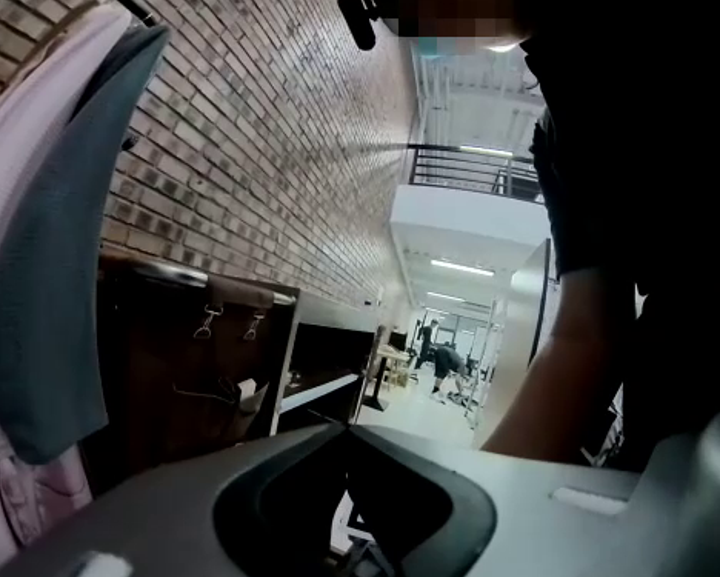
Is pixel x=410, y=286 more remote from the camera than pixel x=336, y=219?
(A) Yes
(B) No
A
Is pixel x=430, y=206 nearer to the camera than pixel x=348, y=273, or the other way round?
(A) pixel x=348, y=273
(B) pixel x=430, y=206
A
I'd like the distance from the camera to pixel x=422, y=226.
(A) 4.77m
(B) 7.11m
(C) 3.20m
C
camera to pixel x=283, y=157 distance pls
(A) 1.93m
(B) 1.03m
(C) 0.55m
B
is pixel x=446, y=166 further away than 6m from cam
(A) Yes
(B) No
B
